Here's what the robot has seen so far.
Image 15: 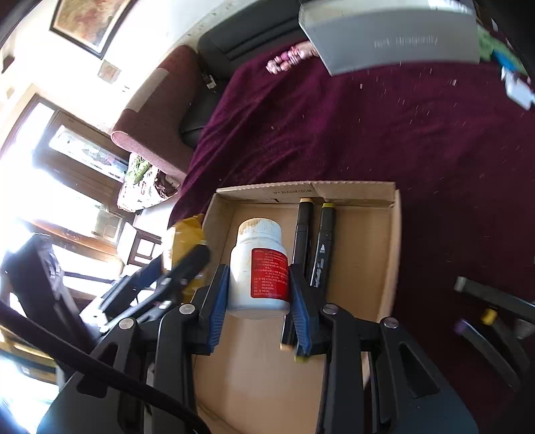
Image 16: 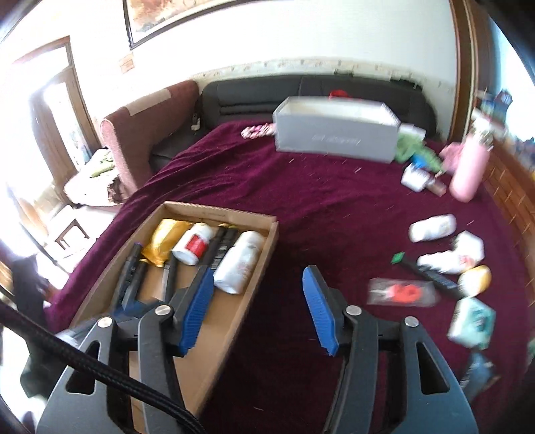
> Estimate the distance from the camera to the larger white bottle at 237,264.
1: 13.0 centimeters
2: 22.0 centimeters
2: 22.0 centimeters
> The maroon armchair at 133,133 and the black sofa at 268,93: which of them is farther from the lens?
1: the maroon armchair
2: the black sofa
2: the black sofa
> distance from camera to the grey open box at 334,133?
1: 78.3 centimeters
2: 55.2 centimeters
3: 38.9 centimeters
3: 38.9 centimeters
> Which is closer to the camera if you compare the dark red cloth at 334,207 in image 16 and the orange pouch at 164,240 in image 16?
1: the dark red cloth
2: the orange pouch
2: the orange pouch
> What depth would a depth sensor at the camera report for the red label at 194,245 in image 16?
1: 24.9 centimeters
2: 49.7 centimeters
1: 24.9 centimeters
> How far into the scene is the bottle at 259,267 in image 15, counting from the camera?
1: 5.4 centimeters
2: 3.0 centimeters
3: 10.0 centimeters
3: 10.0 centimeters
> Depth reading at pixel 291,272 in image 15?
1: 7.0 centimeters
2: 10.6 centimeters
2: 10.6 centimeters
